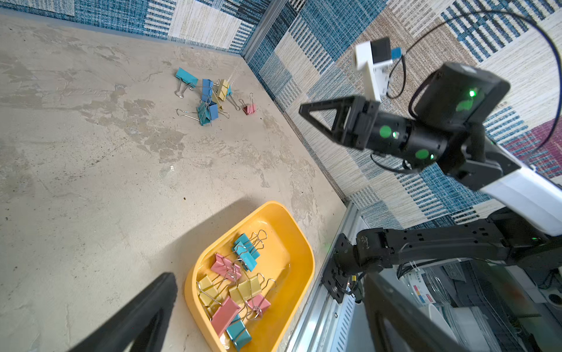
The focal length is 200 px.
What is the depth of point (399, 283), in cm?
70.0
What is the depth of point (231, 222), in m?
0.401
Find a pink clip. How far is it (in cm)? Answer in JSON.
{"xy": [221, 267], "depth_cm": 32.3}
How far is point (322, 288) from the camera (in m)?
0.470
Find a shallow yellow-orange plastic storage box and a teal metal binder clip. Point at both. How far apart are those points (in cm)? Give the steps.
Shallow yellow-orange plastic storage box: at (285, 260), depth ≈ 43.8 cm
Teal metal binder clip: at (184, 76), depth ≈ 49.4 cm
Gap in the image plane ≈ 47.9 cm
Depth gap = 49.4 - 43.8 = 5.6 cm
Distance = √(gap in the image plane² + depth gap²) = √(47.9² + 5.6²) = 48.2 cm
